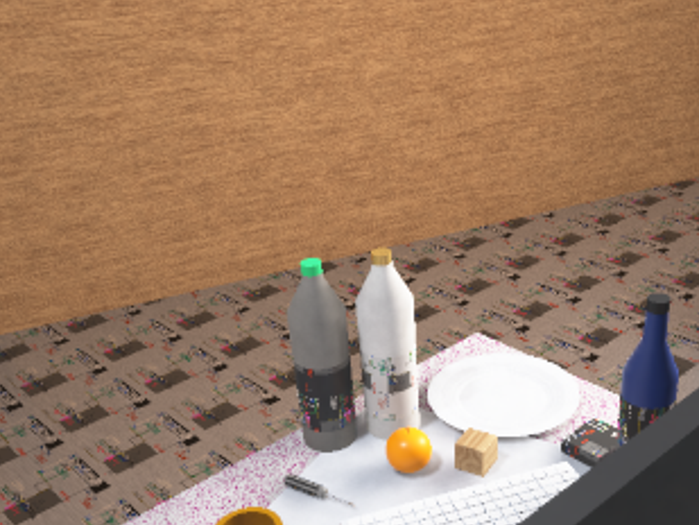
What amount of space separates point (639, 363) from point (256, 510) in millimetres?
560

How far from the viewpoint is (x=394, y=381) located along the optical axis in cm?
135.0

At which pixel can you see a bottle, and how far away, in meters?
(387, 349), 1.326 meters

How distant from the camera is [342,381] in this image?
1.341m

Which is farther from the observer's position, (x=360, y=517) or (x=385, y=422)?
(x=385, y=422)

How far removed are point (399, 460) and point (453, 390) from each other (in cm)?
24.9

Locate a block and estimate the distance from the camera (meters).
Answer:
[476,451], 1.277 meters

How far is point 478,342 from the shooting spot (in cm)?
165.6

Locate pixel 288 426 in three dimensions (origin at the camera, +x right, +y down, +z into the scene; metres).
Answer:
(-0.198, 0.530, 2.826)

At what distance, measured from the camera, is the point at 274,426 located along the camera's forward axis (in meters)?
2.832

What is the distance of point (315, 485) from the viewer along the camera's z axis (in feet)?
4.205

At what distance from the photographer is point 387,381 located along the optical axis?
4.428 ft

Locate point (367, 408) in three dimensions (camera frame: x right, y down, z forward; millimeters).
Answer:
(28, 234, 1399)

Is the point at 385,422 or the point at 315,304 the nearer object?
the point at 315,304

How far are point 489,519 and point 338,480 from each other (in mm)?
251

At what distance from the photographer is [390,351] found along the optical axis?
1328mm

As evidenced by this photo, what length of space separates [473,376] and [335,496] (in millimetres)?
389

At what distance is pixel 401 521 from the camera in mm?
1194
